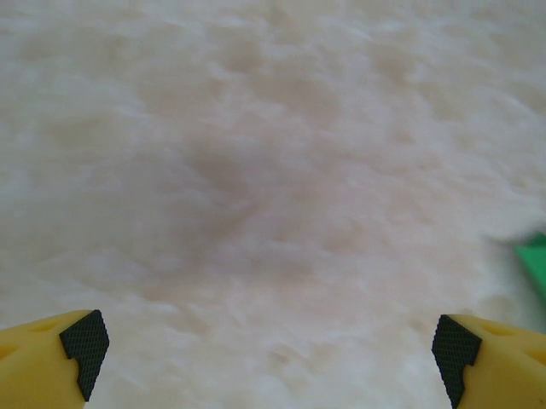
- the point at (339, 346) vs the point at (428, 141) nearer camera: The point at (339, 346)
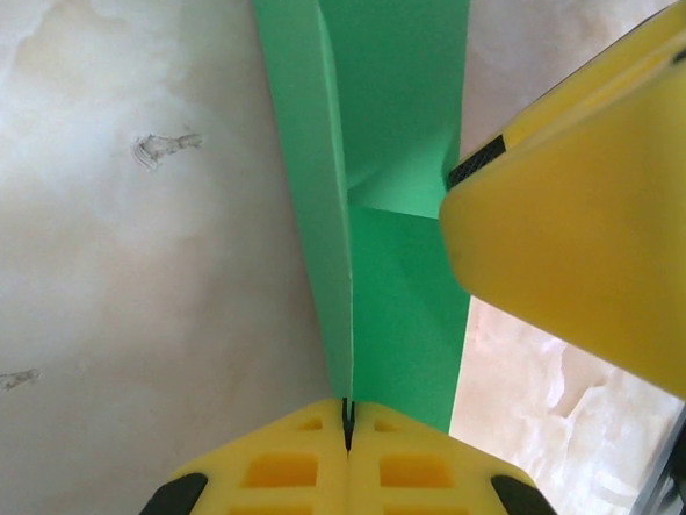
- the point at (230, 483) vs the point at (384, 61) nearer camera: The point at (230, 483)
